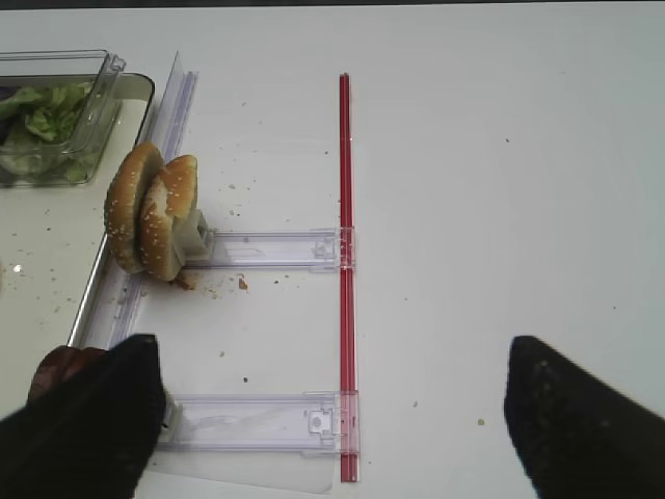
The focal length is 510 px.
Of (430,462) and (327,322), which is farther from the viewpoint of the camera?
(327,322)

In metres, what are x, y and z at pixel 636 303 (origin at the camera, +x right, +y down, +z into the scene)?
(0.223, 0.051, 0.379)

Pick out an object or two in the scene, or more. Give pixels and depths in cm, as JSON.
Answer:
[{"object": "patties", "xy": [61, 369], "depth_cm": 27.9}]

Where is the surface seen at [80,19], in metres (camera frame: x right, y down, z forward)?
(-0.306, -0.257, 0.613)

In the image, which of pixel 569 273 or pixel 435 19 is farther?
pixel 435 19

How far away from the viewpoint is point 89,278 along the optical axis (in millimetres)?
375

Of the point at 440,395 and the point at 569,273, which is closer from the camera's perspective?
the point at 440,395

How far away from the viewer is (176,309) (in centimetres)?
38.0

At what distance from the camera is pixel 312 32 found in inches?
23.40

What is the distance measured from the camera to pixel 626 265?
1.308ft

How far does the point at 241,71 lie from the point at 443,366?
37.9 centimetres

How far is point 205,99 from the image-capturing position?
52.5 cm

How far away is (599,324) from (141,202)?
332 millimetres

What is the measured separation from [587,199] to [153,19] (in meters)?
0.520

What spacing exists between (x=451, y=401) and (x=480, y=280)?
0.100 m

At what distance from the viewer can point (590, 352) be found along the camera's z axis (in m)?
0.356

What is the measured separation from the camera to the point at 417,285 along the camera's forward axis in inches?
15.35

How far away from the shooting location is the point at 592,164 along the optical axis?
1.519 feet
